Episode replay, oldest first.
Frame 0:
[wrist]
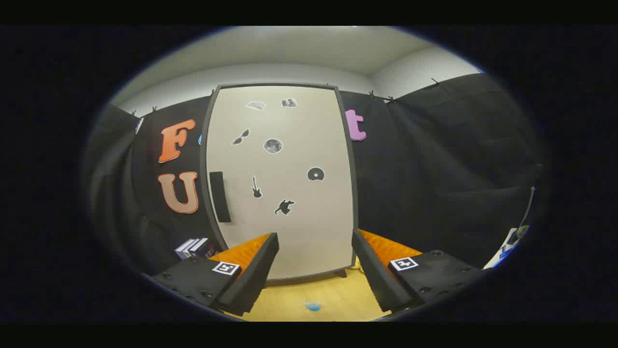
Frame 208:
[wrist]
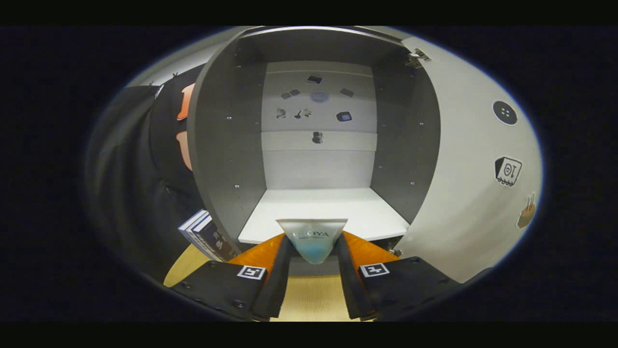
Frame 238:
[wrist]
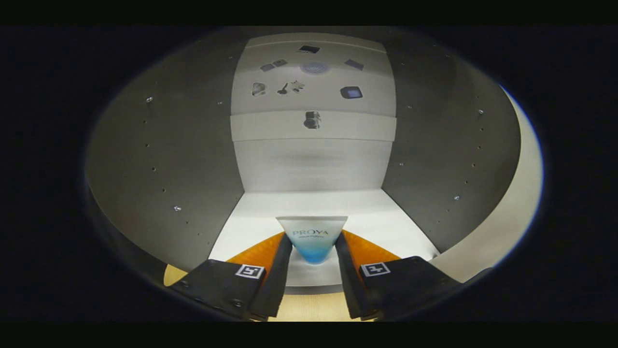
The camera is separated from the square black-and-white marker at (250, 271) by 3in.
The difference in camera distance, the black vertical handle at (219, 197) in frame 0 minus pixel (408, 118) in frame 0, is -30in.
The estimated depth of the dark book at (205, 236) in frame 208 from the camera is 14in.
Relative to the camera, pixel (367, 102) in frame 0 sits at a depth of 44in.
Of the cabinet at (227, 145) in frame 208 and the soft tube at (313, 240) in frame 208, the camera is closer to the soft tube.
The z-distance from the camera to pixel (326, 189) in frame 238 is 16in.
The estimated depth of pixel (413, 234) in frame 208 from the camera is 11in.
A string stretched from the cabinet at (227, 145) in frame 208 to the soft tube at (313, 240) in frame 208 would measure 9in.
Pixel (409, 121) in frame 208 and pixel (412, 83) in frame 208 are 4in apart.
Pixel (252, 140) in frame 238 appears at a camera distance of 12in.
